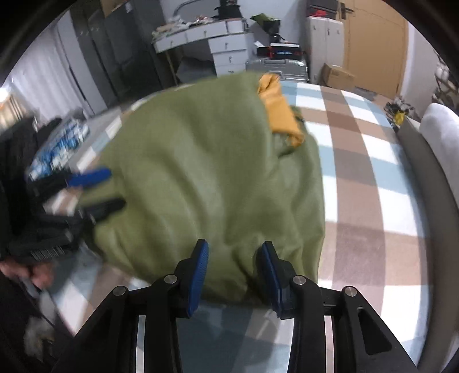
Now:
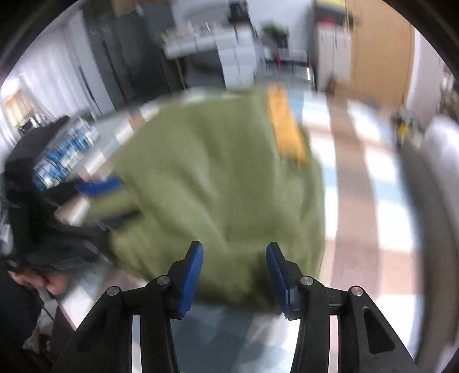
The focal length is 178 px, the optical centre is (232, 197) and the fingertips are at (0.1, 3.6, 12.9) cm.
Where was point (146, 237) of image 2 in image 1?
[130, 227]
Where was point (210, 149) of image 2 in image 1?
[199, 135]
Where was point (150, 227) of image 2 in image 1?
[135, 217]
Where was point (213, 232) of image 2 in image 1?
[199, 222]
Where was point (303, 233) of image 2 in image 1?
[300, 218]
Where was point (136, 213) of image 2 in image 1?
[121, 202]
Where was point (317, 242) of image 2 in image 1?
[317, 226]
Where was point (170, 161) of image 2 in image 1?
[158, 149]
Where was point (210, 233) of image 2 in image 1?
[197, 223]
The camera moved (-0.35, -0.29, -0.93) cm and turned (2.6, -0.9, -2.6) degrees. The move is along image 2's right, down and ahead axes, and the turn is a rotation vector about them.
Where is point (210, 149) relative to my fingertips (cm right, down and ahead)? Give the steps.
Same point in image 1: (199, 135)
Lens distortion: small
Without the rotation = (199, 135) rotated by (-2.6, 0.9, 2.6) degrees = (205, 143)
Shift in y = 143 - 149 = -6 px, too small to triangulate
Depth by eye ≈ 16.5 cm
Right of the camera ≈ -2.1 cm
Down from the camera ≈ -4.6 cm
From the fingertips = (right, down, depth) - fingertips = (-2.1, -4.6, 16.5) - (0.1, 3.6, 12.9) = (-2.2, -8.2, 3.6) cm
Between the fingers? no
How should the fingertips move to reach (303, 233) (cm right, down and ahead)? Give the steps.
Same point in image 1: (300, 218)
Lens distortion: small
Without the rotation = (300, 218) rotated by (-2.6, 0.9, 2.6) degrees = (302, 230)
Shift in y = 230 - 233 = -3 px, too small to triangulate
Depth by eye ≈ 14.5 cm
Right of the camera ≈ 6.2 cm
Down from the camera ≈ 3.1 cm
From the fingertips = (right, down, depth) - fingertips = (6.2, 3.1, 14.5) - (0.1, 3.6, 12.9) = (6.1, -0.5, 1.6) cm
Between the fingers? no
